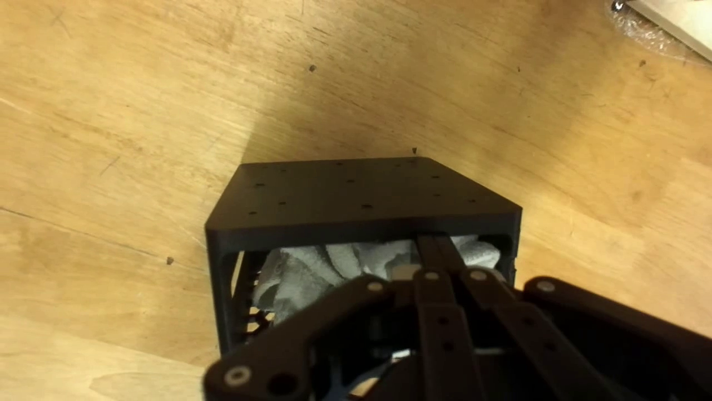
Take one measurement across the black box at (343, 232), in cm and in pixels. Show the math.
Real size: about 13.3 cm
Endpoints: (209, 264), (501, 196)
Size in the image = sqrt((501 - 209)^2 + (264 - 196)^2) = 300 px
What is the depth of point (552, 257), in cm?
34.8
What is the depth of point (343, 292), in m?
0.116
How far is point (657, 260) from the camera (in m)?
0.366
